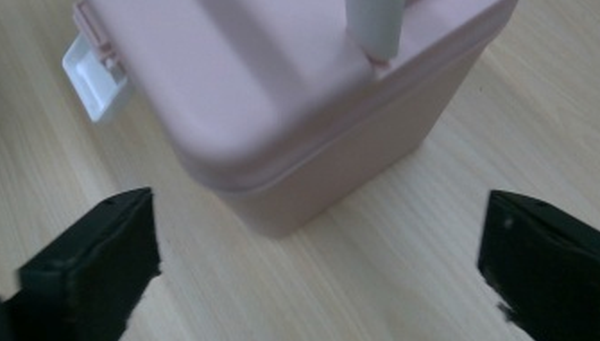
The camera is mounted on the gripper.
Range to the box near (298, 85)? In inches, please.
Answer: Looks like 5.1 in.
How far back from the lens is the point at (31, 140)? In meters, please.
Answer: Roughly 0.301 m from the viewpoint.
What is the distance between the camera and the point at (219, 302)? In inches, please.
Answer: Close to 9.9 in.
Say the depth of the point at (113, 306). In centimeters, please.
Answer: The depth is 7.0 cm.
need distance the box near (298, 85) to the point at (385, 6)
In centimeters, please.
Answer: Estimated: 3.5 cm.
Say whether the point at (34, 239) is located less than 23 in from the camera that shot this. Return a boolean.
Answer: true
